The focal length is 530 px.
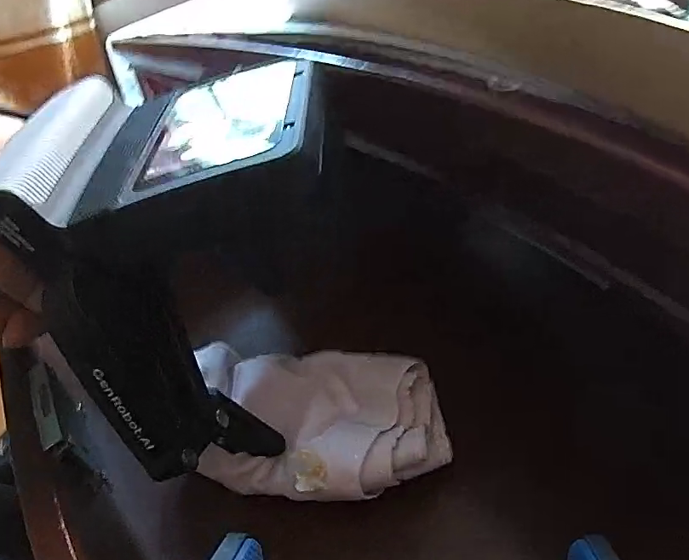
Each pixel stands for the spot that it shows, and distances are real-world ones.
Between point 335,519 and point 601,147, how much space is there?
6.23 inches

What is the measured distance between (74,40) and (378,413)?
6.903 feet

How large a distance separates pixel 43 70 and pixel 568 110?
207.4 cm

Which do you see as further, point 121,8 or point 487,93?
point 121,8

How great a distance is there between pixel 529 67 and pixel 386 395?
5.04 inches

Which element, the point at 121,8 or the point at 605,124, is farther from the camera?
the point at 121,8

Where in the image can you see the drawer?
[577, 327]

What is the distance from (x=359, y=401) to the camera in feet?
0.627

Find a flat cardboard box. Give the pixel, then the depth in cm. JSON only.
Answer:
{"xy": [577, 46], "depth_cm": 12.9}

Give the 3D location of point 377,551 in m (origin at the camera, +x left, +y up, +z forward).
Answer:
(-0.011, -0.098, 0.171)

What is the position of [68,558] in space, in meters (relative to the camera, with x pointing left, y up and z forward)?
(0.090, -0.080, 0.130)

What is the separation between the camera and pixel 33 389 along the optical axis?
0.188 metres

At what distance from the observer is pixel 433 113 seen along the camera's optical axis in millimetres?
177

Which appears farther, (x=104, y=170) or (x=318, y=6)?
(x=318, y=6)

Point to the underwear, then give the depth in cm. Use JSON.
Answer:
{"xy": [346, 427], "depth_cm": 18.5}

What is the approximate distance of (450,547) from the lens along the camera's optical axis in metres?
0.168

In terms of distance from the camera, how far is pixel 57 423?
0.166m

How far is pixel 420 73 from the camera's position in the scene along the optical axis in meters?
0.176

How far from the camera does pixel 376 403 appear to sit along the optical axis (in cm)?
19.1

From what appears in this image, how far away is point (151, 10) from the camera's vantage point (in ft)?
5.443
